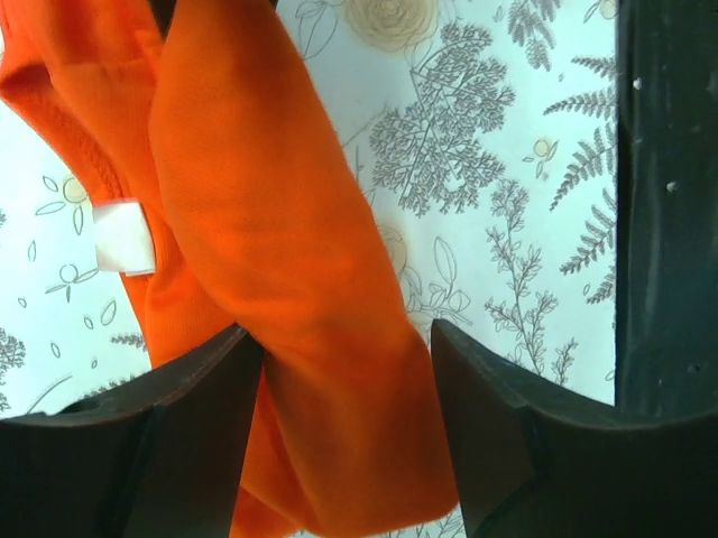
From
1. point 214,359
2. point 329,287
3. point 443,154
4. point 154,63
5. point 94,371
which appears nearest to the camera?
point 214,359

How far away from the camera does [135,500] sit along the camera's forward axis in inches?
2.53

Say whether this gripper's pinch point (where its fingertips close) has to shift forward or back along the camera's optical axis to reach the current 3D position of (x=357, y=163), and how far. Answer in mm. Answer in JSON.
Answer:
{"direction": "forward", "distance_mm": 33}

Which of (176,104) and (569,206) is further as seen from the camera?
(569,206)

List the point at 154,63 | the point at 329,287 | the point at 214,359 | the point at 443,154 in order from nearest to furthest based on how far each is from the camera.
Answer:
1. the point at 214,359
2. the point at 329,287
3. the point at 154,63
4. the point at 443,154

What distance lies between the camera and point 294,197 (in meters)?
0.122

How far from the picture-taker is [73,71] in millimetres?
145

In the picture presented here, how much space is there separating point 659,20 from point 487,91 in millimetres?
95

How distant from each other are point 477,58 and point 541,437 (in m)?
0.173

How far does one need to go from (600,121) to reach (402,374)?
6.16 inches

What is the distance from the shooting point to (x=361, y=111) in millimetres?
182

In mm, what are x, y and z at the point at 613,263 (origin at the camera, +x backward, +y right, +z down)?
(-203, 123, -4)

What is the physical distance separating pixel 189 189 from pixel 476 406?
9.2 centimetres

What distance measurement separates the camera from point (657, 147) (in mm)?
206

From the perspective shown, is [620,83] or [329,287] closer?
[329,287]

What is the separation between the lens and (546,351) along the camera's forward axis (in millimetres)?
199

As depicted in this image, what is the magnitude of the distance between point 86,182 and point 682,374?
27.7cm

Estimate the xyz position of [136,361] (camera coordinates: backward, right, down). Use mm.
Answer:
(-170, -83, 34)

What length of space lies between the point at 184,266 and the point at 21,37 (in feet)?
0.316

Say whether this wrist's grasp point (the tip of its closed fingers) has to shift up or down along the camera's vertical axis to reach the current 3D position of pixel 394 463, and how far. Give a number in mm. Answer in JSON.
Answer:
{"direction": "down", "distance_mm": 39}

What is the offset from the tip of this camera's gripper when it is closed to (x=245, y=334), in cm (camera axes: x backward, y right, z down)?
(2.3, -2.9, 0.0)

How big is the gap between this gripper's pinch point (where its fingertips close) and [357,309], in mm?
23

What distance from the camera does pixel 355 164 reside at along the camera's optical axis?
0.182 meters

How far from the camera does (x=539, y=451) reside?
6.7 cm

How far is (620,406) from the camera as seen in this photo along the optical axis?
20.8 centimetres

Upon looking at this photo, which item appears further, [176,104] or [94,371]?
[94,371]

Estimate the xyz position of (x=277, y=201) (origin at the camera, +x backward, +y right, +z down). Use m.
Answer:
(-0.120, -0.020, -0.020)
